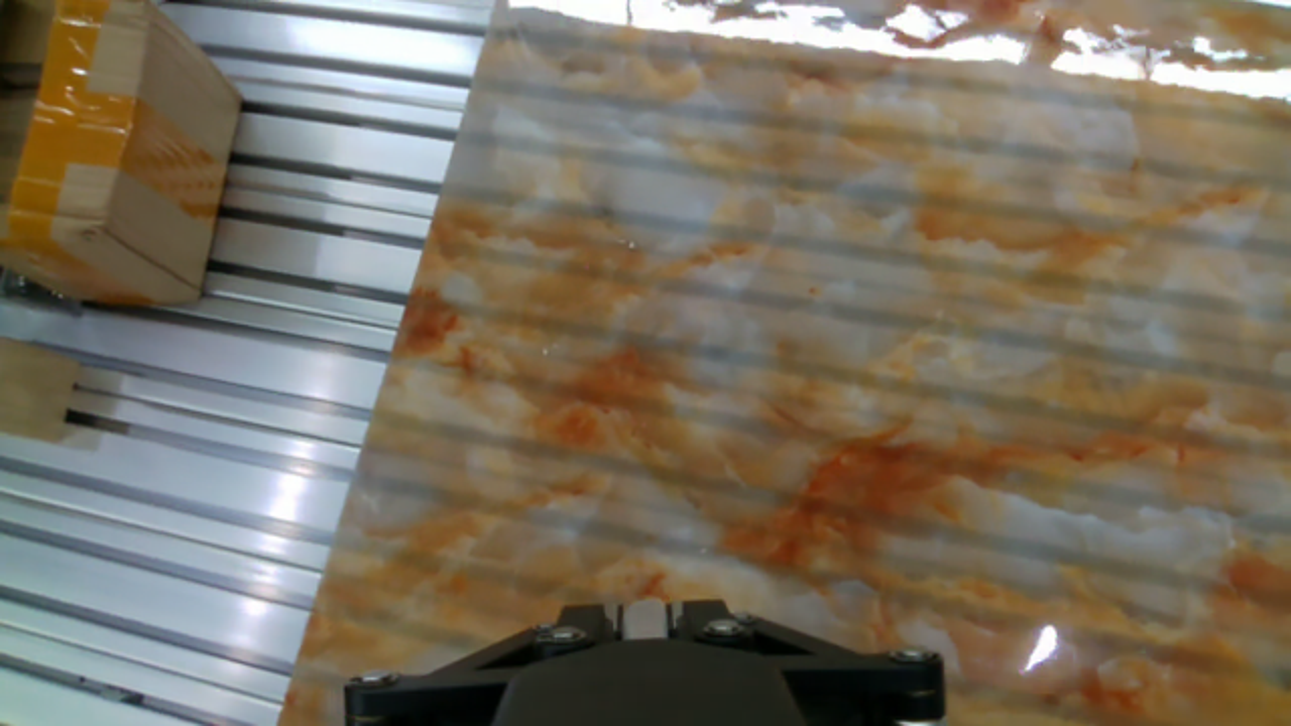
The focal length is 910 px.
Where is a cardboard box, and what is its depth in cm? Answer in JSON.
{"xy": [101, 150], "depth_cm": 52.7}
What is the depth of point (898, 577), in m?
0.521
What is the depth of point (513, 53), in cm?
63.9
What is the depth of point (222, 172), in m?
0.637
